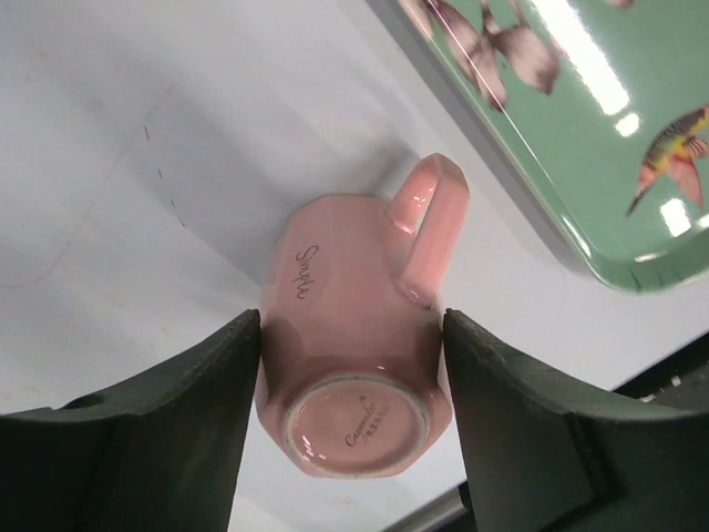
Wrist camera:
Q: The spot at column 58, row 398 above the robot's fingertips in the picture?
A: No.
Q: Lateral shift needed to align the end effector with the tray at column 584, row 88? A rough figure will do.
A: Right 11 cm.
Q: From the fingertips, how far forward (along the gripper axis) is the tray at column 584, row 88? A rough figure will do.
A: 11 cm.
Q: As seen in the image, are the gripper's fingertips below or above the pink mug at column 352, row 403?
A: Above.
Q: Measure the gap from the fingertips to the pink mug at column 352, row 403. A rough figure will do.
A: 3 cm.
